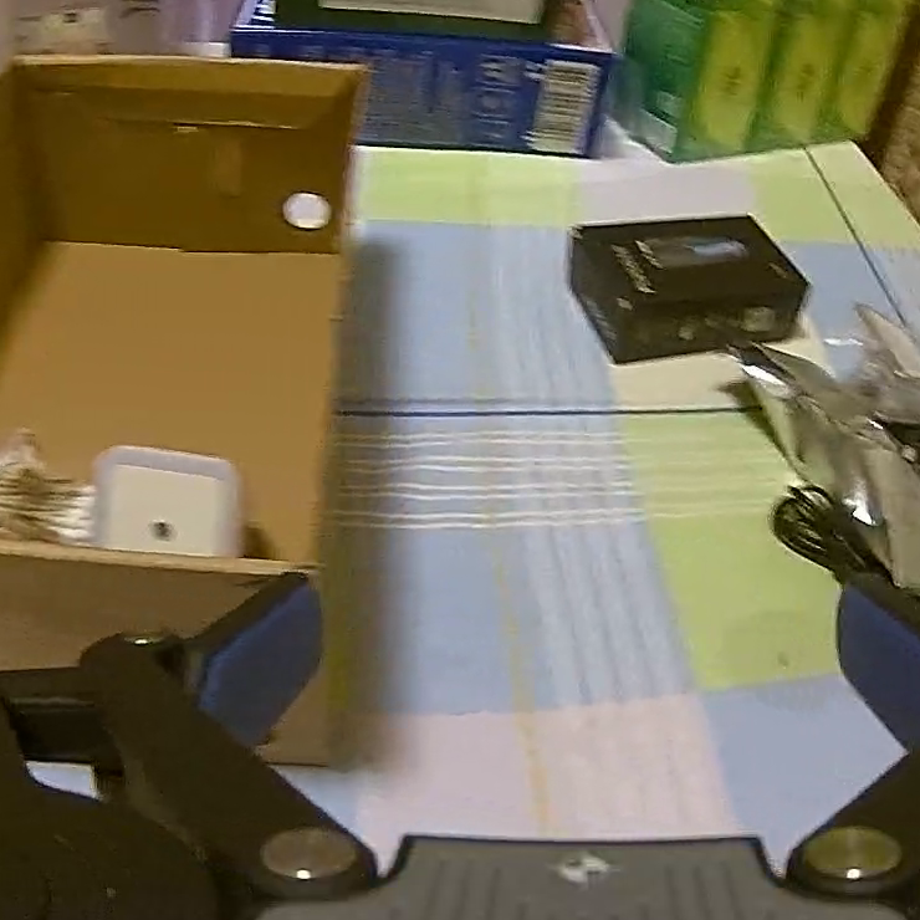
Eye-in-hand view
If this photo were printed as a transparency, would the open cardboard box at pixel (98,321) appear on the right or left when viewed face-down?
Right

One statement says the crinkled packet at pixel (11,489) is right of the image centre; another says it is left. Which should be accepted, the first or the second?
The second

Should a rope on the crinkled packet at pixel (11,489) be pulled rightwards to centre it in the frame?
Yes

